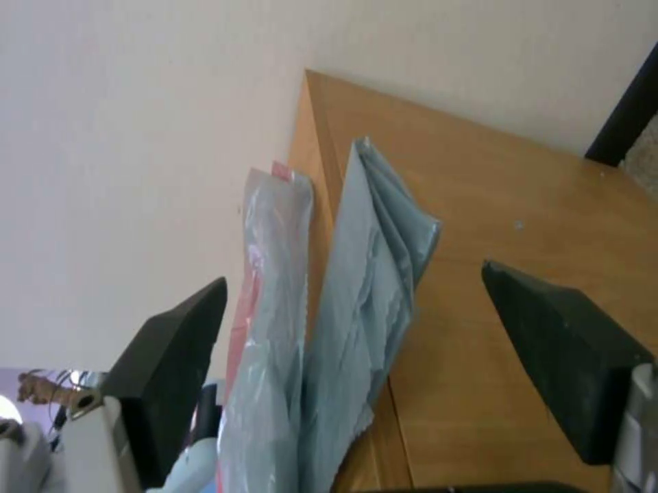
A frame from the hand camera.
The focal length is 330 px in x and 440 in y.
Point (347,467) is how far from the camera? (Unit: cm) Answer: 13.5 cm
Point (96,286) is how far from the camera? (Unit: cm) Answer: 44.5 cm
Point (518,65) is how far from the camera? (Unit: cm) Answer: 39.3 cm
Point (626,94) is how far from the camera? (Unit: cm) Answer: 42.8 cm
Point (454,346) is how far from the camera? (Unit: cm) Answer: 16.7 cm
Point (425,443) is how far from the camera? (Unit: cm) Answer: 13.0 cm
